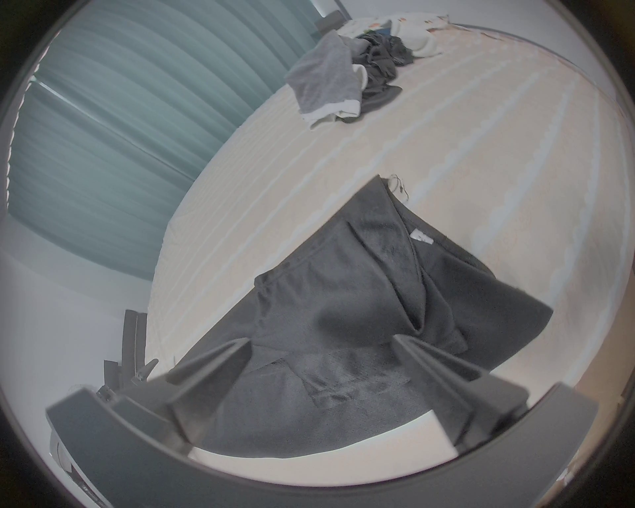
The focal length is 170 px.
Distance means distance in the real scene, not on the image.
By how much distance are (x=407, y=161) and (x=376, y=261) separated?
12.8 centimetres

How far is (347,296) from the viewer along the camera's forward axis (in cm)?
15.8

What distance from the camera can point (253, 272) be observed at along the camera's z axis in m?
0.254

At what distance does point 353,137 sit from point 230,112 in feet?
4.218

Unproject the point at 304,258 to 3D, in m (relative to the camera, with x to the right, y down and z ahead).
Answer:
(-0.014, 0.005, 0.198)

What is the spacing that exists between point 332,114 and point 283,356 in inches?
15.28

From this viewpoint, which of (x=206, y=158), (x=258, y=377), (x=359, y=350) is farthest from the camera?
(x=206, y=158)

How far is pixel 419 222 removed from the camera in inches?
5.68

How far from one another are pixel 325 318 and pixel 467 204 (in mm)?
175

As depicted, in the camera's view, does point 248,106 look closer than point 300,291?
No

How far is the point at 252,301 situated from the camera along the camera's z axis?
0.226 meters

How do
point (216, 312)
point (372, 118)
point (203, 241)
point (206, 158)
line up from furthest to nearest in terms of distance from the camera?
point (206, 158)
point (203, 241)
point (216, 312)
point (372, 118)

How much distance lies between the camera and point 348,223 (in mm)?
185

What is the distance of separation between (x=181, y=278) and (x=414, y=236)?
0.631 m

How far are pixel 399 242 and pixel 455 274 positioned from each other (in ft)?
0.186

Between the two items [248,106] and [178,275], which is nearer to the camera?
[178,275]

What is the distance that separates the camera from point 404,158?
0.578 feet

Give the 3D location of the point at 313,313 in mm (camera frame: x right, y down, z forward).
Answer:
(-4, 60, 171)

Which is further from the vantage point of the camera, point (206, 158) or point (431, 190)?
point (206, 158)

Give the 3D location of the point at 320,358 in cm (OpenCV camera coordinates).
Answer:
(0.3, 9.9, 14.8)

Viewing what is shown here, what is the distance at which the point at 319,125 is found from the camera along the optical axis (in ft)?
0.999

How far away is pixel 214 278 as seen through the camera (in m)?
0.324

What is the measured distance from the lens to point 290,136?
365 mm
